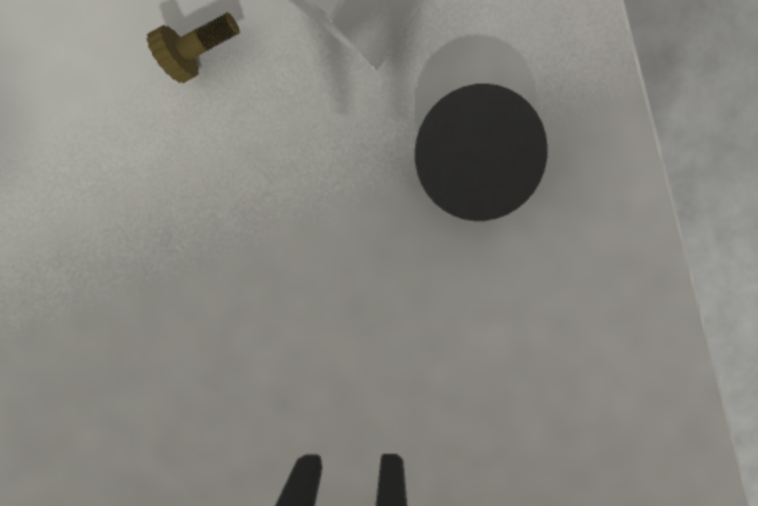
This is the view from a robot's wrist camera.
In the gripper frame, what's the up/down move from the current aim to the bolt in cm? I'd say 9.0 cm up.
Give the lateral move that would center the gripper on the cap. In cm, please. Roughly 3.9 cm to the right.
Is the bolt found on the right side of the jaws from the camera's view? no
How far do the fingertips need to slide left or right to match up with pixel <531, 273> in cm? It's 6.5 cm to the right.
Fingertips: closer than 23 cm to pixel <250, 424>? yes
